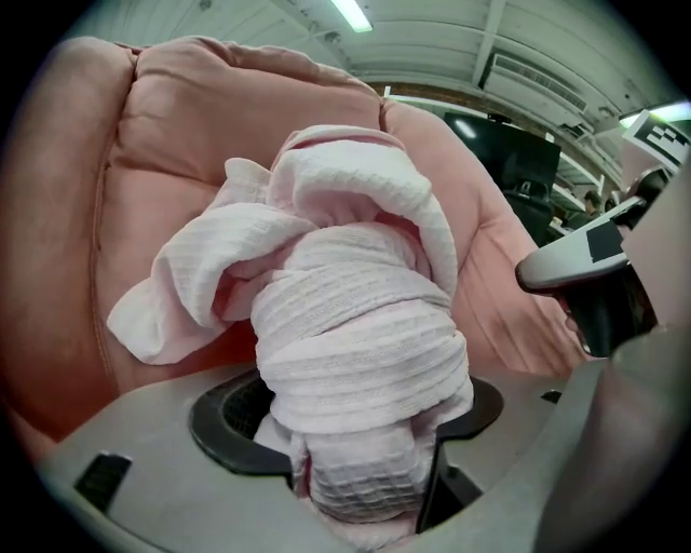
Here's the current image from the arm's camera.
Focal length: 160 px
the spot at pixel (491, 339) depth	169 millimeters
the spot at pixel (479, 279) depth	198 millimeters
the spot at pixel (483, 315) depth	184 millimeters
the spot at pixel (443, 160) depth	209 millimeters
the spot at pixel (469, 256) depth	218 millimeters
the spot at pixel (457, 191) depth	205 millimeters
